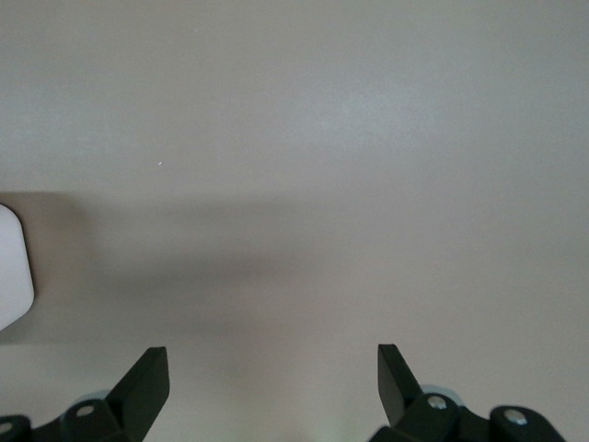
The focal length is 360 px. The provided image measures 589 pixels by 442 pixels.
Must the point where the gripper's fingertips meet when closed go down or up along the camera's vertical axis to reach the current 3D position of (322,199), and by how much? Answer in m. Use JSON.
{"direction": "up", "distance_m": 0.096}

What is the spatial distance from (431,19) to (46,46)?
0.56m

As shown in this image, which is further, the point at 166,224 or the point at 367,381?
the point at 367,381

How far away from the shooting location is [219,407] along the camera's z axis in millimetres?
631

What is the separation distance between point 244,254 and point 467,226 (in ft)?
1.16

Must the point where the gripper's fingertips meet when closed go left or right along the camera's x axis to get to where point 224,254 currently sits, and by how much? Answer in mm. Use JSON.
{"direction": "left", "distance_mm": 107}

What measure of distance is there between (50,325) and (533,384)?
0.84m

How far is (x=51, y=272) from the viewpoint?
1.938ft

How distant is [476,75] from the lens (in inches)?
20.22

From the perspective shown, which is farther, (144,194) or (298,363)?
(298,363)

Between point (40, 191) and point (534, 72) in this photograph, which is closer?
point (534, 72)

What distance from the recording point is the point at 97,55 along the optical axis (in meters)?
0.52

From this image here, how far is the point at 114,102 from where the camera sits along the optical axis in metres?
0.54

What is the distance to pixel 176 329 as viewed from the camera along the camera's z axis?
0.60 meters

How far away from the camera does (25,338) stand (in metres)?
0.62

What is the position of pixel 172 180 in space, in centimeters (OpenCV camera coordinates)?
(-19.4, -6.5, 55.6)

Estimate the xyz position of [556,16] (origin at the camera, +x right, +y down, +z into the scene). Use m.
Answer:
(0.364, -0.289, 0.495)

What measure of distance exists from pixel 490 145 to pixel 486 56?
12.7 centimetres

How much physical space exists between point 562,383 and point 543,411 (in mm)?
60

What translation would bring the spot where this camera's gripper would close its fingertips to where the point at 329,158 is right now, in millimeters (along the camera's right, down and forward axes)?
(61, -156, 379)

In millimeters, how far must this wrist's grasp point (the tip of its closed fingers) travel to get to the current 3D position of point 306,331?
451

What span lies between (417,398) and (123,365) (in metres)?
0.64

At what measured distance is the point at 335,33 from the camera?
50.9 cm

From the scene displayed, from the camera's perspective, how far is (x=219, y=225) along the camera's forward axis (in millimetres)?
567

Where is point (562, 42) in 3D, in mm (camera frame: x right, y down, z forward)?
(378, -255, 502)
